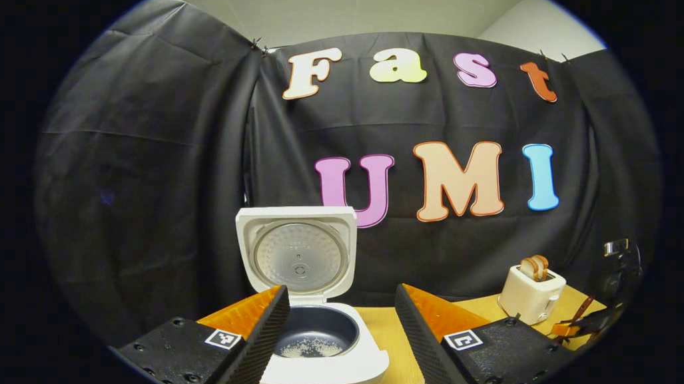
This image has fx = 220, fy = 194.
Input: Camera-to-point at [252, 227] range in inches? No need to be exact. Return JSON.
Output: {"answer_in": 15}
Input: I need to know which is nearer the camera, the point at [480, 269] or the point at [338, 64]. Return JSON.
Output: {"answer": "point at [480, 269]"}
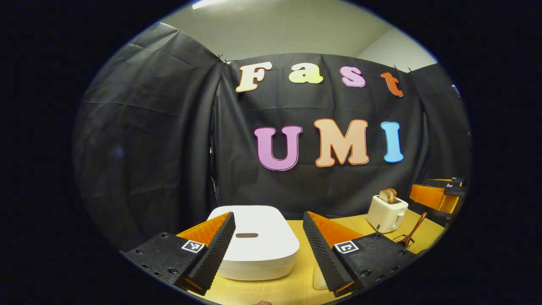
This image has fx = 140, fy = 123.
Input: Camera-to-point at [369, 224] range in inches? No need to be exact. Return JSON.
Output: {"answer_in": 18}
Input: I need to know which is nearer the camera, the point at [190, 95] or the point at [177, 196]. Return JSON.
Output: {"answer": "point at [177, 196]"}
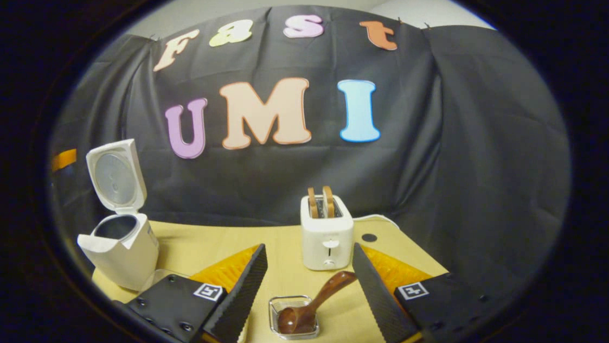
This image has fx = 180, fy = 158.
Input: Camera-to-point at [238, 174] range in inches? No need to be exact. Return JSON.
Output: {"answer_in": 29}
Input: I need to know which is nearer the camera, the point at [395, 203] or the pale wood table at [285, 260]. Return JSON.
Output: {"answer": "pale wood table at [285, 260]"}
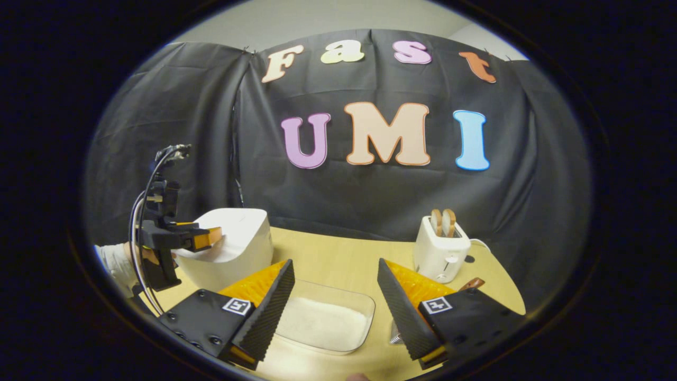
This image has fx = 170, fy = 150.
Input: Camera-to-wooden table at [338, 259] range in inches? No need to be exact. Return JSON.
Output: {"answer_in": 22}
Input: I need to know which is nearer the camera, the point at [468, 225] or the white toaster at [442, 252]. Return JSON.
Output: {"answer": "white toaster at [442, 252]"}
